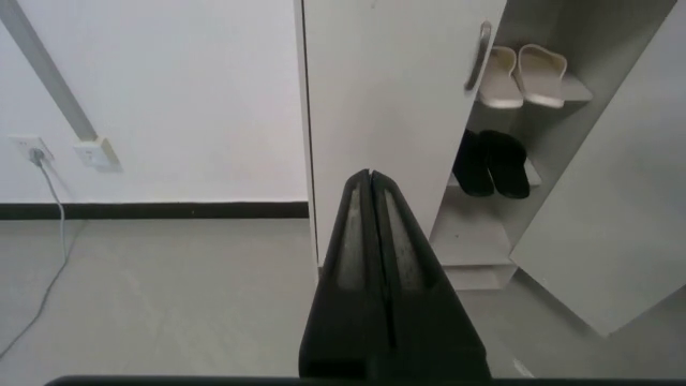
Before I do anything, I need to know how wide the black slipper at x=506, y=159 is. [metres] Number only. 0.080
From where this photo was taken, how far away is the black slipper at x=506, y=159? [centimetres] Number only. 71.4
